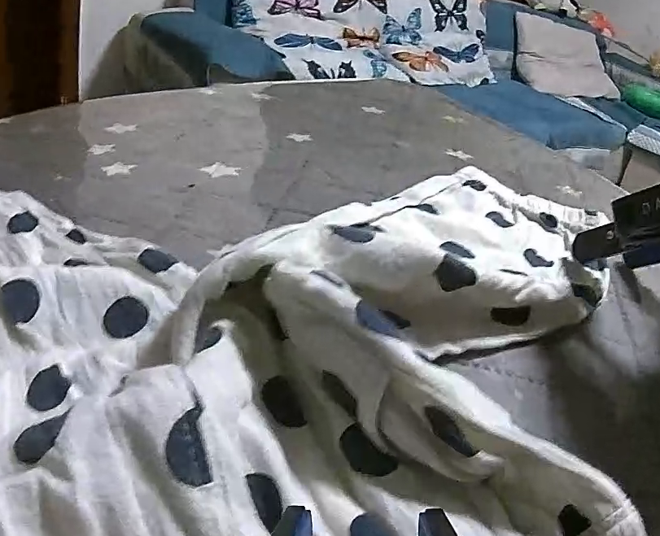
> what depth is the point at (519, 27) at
Approximately 2.64 m
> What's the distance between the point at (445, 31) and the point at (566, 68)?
Approximately 0.75 m
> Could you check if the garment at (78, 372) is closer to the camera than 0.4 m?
Yes
